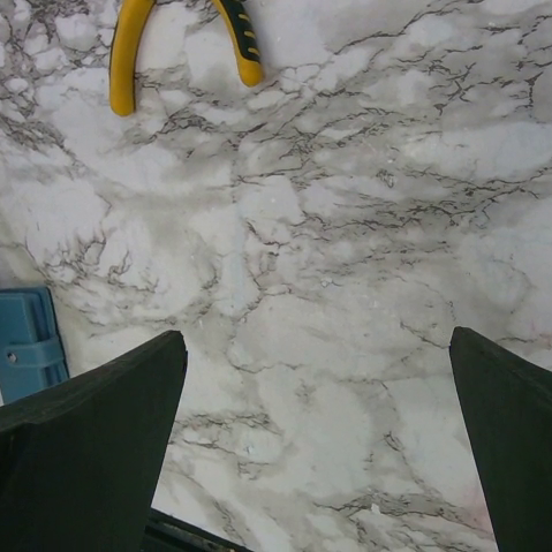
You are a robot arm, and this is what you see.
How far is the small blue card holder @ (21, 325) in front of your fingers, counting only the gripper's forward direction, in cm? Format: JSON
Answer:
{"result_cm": 12.8}
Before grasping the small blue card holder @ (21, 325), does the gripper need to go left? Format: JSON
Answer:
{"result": true}
